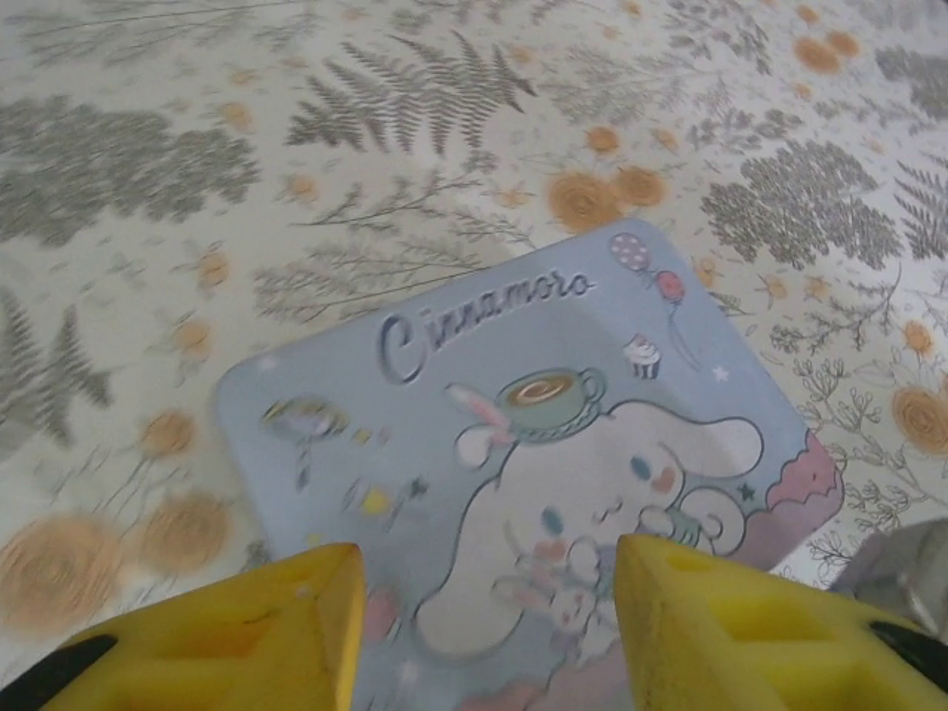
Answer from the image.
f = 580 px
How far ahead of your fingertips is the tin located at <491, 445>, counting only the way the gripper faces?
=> 2.9 inches
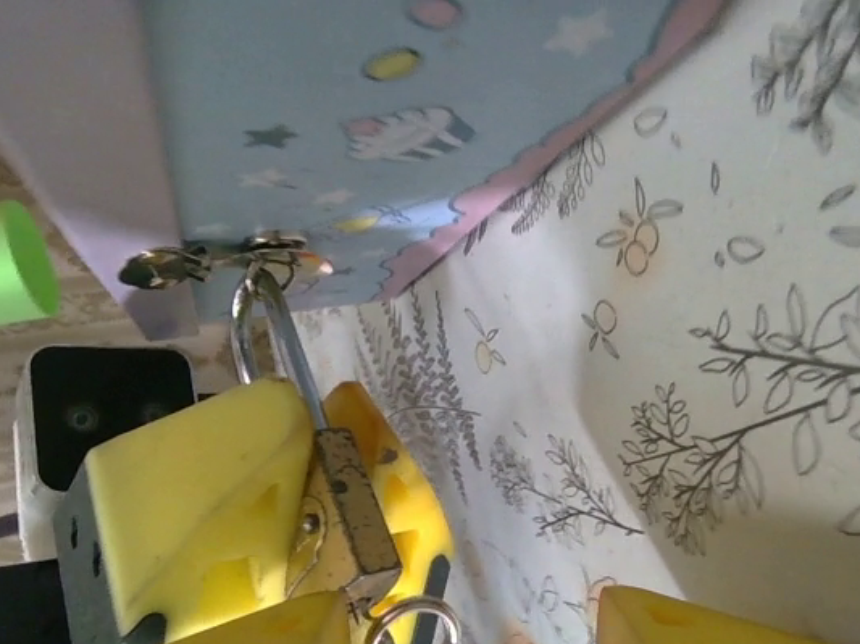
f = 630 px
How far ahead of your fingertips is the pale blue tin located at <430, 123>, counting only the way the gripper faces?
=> 0.9 inches
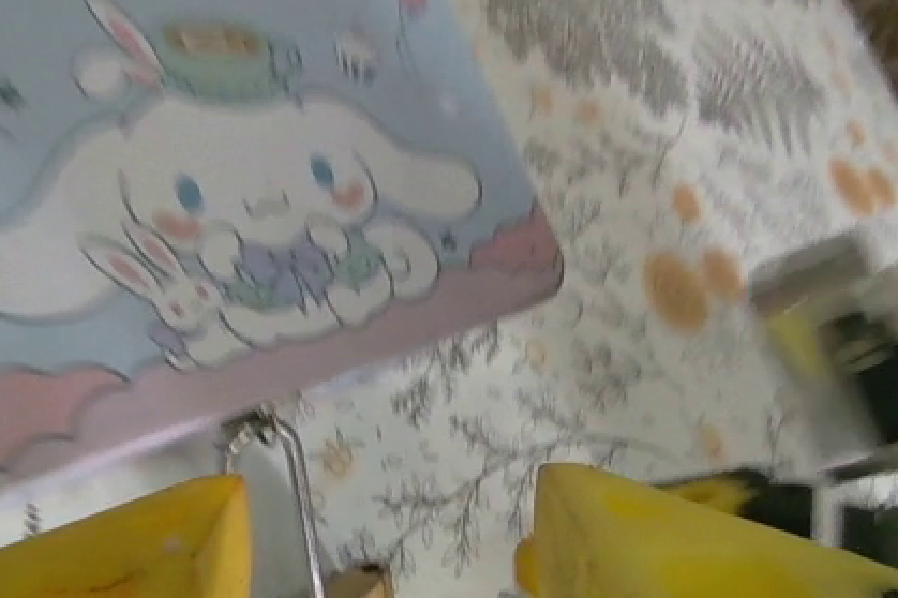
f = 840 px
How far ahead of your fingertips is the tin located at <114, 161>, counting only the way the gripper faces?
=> 3.4 inches
